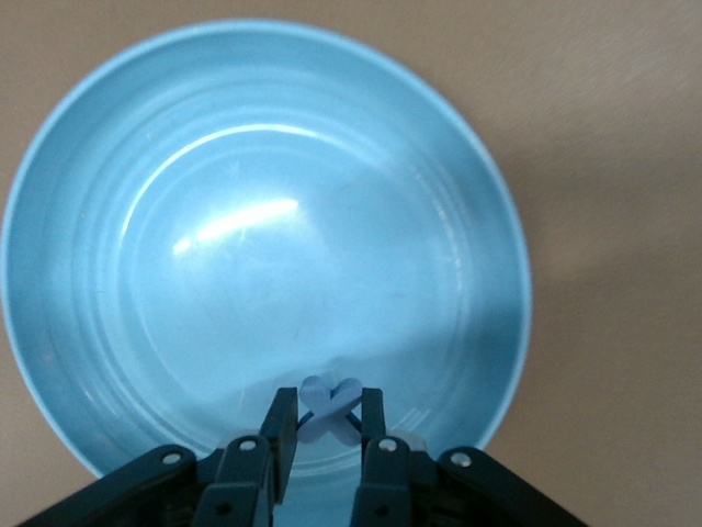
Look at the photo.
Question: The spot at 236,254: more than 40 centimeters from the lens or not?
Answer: Nope.

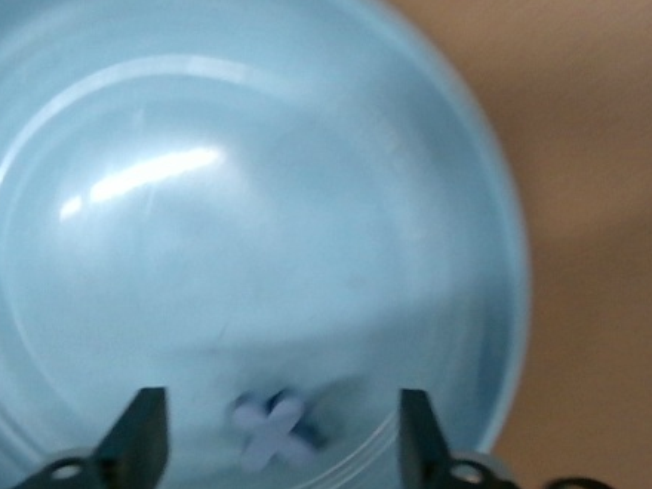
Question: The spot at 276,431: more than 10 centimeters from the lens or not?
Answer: Yep.

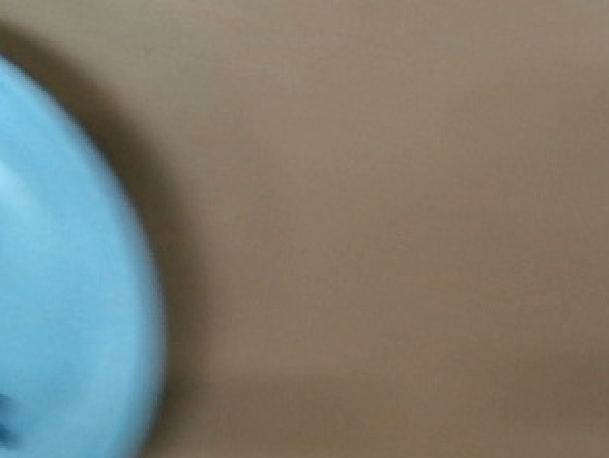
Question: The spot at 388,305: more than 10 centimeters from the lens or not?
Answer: Yep.

